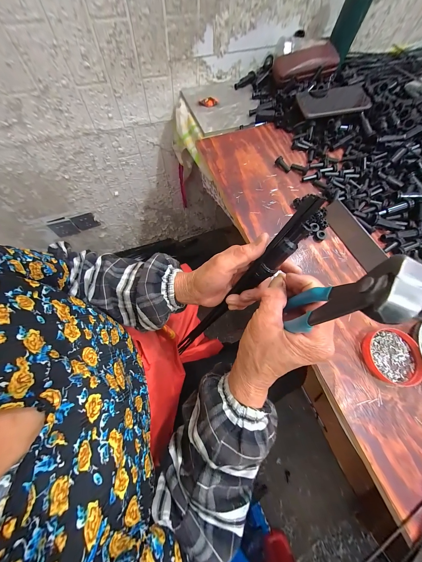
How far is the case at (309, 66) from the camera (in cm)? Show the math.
Edge pixels: (273, 78), (337, 52)
True size ~ 17.3 cm
Apparent size = sqrt((337 - 273)**2 + (78 - 52)**2) = 69 px
Focal length ~ 190 px
Distance = focal length * true size / apparent size = 190 * 17.3 / 69 = 47.6 cm
